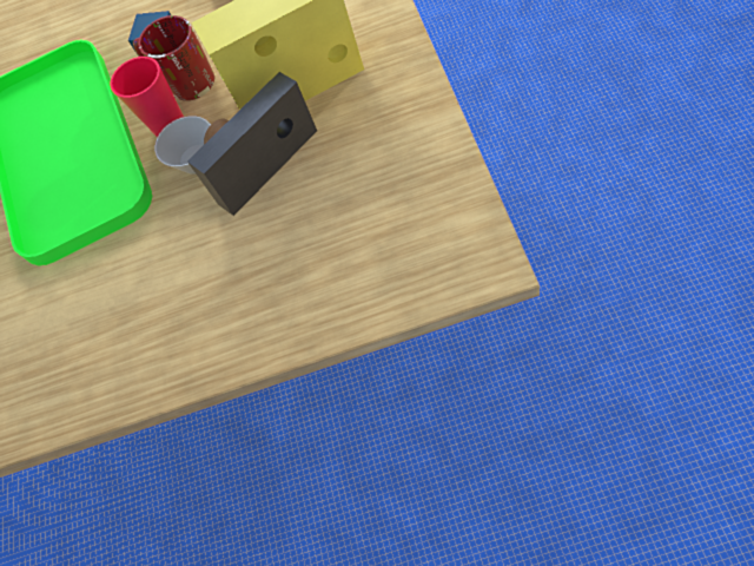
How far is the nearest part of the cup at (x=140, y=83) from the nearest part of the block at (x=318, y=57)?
71mm

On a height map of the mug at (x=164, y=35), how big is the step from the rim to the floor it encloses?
98mm

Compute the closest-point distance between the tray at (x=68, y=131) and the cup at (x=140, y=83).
31mm

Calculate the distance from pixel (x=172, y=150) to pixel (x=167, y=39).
188mm

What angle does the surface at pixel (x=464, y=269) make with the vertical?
90°

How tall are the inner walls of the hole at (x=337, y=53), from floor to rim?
11mm

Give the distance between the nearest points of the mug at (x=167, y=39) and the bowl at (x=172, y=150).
75mm

